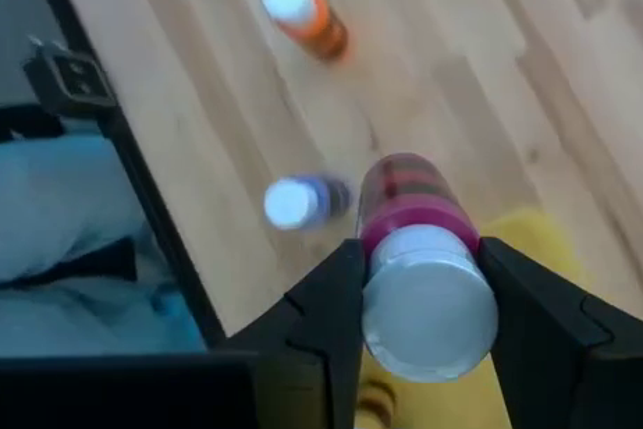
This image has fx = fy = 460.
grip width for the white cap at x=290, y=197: 3.0 cm.
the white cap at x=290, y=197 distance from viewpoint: 26.2 cm.
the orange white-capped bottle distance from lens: 26.0 cm.
